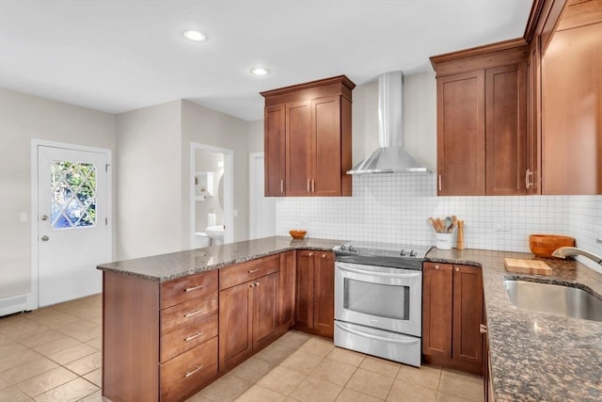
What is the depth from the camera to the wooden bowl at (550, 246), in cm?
254.5
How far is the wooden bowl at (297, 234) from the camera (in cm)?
381.1
